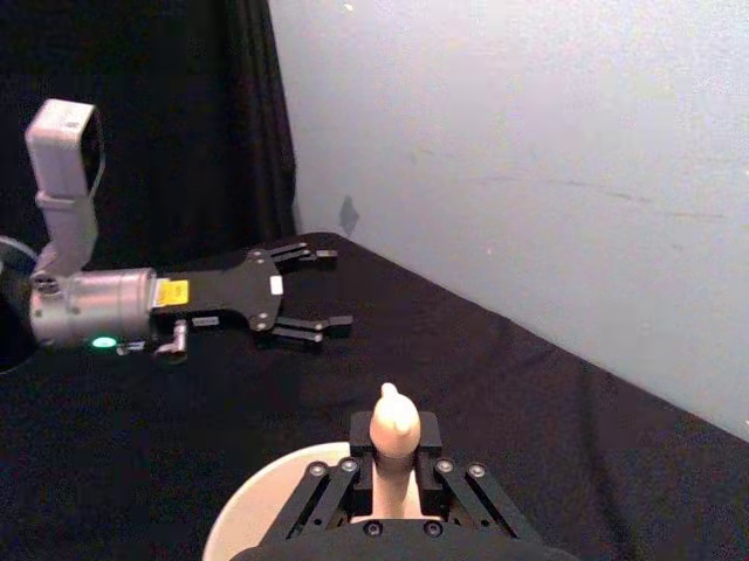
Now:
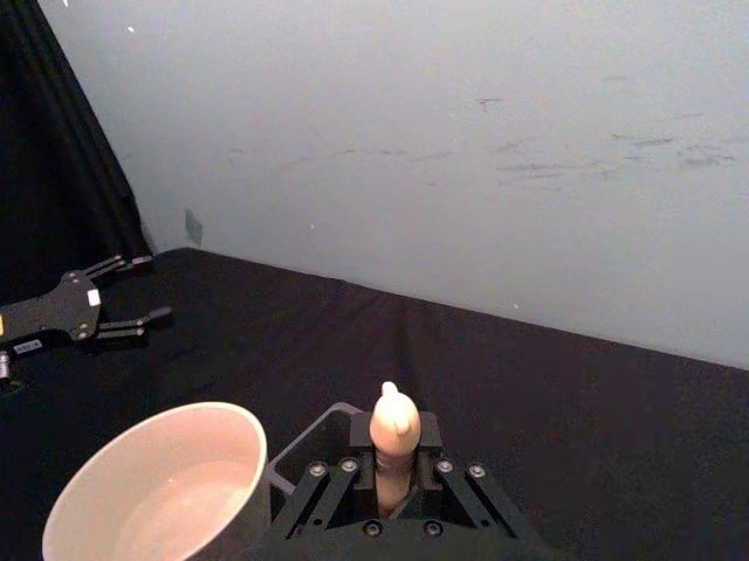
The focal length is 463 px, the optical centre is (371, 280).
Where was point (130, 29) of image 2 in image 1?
[348, 7]
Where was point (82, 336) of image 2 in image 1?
[261, 326]
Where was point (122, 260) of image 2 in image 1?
[306, 248]
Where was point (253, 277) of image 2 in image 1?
[404, 286]
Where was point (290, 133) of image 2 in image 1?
[499, 147]
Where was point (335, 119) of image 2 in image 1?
[565, 143]
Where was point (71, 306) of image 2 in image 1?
[254, 290]
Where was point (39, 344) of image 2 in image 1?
[216, 321]
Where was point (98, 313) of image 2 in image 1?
[279, 305]
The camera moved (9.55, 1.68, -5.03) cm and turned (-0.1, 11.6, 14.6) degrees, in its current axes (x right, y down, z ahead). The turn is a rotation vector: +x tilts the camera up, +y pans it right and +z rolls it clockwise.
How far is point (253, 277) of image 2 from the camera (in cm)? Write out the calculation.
In image 1: (404, 286)
Lens distortion: small
Corrected for the turn = (404, 286) rotated by (0.1, -11.6, -14.6) degrees = (311, 289)
Parallax in x = 311 - 253 = 58 px
Pixels from centre = 311 - 371 = -60 px
Depth = (focal length * move right - pixels from centre * move ahead) / parallax = (463 * 9.55 - (-60) * (-5.03)) / 58 = (4421.65 - 301.8) / 58 = 4119.85 / 58 = 71.0 cm
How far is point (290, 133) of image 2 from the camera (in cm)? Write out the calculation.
In image 1: (499, 147)
Lens distortion: small
Corrected for the turn = (499, 147) rotated by (0.1, -11.6, -14.6) degrees = (367, 134)
Parallax in x = 367 - 290 = 77 px
Pixels from centre = 367 - 371 = -4 px
Depth = (focal length * move right - pixels from centre * move ahead) / parallax = (463 * 9.55 - (-4) * (-5.03)) / 77 = (4421.65 - 20.12) / 77 = 4401.53 / 77 = 57.2 cm
